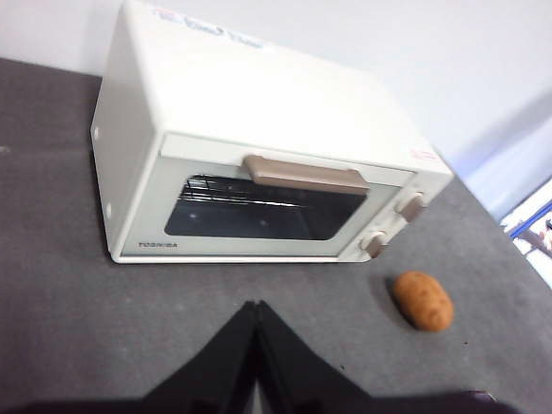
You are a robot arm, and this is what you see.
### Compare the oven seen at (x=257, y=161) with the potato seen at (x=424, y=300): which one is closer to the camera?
the oven

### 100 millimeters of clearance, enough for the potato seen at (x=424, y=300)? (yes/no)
yes

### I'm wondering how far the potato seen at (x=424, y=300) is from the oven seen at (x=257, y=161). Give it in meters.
0.349 meters

